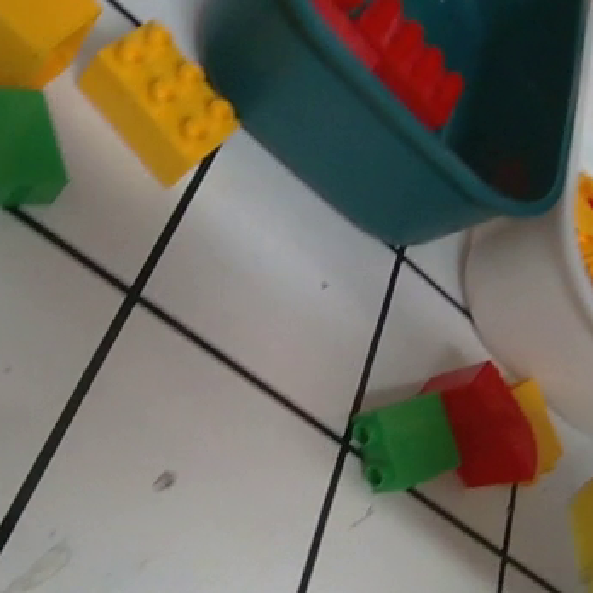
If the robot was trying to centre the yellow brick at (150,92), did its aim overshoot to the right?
yes
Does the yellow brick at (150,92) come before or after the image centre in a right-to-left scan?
after
